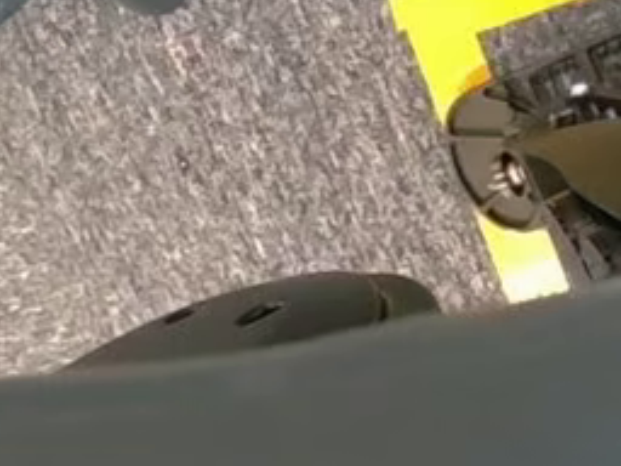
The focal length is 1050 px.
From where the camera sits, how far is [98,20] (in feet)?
2.406

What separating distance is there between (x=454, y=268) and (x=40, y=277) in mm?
351

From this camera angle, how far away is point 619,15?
608mm

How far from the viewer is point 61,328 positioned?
872 mm

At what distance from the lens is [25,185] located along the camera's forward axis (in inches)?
32.37

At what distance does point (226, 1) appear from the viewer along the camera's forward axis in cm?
69.0

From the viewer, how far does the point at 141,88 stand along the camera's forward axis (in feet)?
2.445

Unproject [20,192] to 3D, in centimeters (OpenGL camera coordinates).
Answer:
(-23.2, 3.2, -82.7)

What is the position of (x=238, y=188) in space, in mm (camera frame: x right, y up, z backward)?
(-52, 32, -749)

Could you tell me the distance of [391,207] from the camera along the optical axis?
712mm

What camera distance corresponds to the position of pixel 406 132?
0.685 metres

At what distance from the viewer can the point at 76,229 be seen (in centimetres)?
82.2

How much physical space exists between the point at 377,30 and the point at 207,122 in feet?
0.476

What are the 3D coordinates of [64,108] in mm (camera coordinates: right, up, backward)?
(-185, 94, -777)
